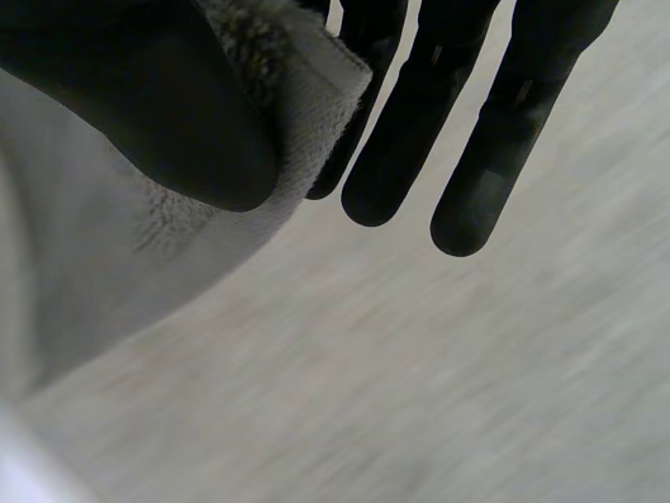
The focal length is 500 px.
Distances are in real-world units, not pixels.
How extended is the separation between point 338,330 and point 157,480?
245 mm

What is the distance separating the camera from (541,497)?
575 millimetres

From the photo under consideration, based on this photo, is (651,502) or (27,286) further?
(651,502)

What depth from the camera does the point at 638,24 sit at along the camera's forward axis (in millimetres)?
586

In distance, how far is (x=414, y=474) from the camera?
0.553m

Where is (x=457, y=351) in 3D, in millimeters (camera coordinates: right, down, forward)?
(134, 110, 559)

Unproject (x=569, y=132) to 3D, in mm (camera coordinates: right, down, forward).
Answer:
(265, -135, 575)

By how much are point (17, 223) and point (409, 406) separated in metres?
0.454

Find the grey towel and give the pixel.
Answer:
[286, 79]

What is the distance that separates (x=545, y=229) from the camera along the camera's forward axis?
57.2 centimetres

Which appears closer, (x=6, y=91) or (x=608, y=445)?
(x=6, y=91)

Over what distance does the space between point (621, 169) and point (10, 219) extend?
2.192 ft

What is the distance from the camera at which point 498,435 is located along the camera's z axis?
1.859 ft

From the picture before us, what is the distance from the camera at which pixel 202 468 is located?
51.9 centimetres

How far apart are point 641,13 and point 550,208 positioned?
0.253m

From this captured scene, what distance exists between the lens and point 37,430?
494mm

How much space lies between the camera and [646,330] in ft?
1.940
